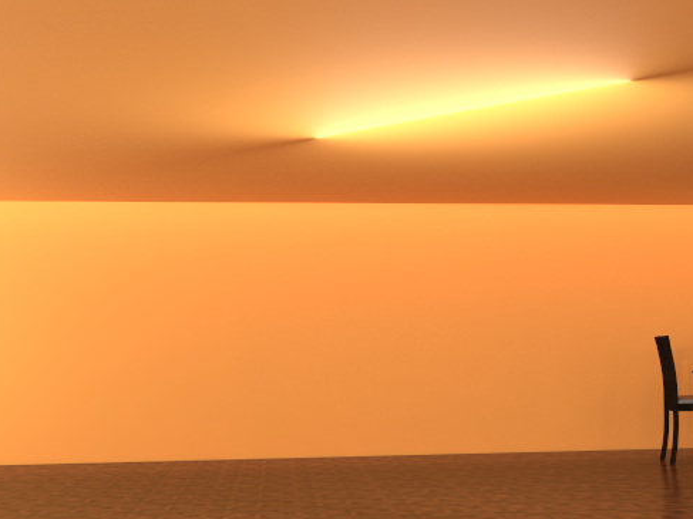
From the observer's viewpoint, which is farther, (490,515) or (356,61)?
(490,515)

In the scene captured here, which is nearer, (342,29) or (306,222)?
(342,29)

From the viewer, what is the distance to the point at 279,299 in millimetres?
8804

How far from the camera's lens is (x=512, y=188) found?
7709mm

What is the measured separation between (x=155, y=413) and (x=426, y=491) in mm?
2835

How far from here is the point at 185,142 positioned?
6.08 meters

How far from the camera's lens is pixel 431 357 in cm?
883

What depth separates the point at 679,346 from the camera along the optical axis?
8.93 m

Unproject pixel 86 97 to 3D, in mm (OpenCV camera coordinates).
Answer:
(-1002, -627, 5035)

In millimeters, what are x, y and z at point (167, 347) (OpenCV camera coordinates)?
(-1210, 602, 8732)

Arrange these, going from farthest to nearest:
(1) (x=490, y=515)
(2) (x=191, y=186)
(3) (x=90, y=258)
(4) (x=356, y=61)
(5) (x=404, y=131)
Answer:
(3) (x=90, y=258)
(2) (x=191, y=186)
(5) (x=404, y=131)
(1) (x=490, y=515)
(4) (x=356, y=61)

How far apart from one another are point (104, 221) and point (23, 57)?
4.45 metres

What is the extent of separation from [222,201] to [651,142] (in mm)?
3249

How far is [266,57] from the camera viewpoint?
4345 millimetres

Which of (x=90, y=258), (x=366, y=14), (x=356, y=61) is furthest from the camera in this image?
(x=90, y=258)

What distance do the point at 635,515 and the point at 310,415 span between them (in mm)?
3767

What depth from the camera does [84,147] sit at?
20.4ft

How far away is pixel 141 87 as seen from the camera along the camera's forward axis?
15.9 ft

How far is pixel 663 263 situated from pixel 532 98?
4307 mm

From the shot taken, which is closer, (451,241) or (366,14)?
(366,14)

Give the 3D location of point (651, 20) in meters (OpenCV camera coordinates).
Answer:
(0.93, -0.73, 3.81)

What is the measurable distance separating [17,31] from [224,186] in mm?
3626

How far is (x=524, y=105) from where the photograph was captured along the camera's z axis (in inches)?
203
